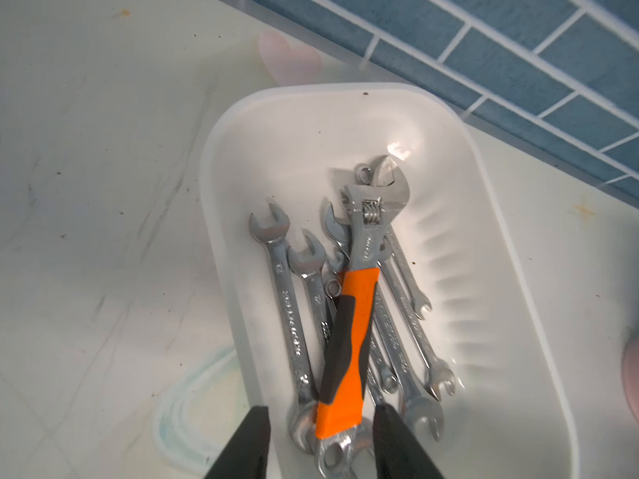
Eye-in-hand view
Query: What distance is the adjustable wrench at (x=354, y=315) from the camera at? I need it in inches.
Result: 6.5in
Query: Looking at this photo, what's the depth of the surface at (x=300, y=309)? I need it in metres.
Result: 0.182m
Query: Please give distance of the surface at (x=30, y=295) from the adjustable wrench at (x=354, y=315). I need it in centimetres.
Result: 18.2cm
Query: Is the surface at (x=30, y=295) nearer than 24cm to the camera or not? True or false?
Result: true
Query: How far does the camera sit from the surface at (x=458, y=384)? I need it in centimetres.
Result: 20.2cm
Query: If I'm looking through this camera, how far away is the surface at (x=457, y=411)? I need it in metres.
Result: 0.196m
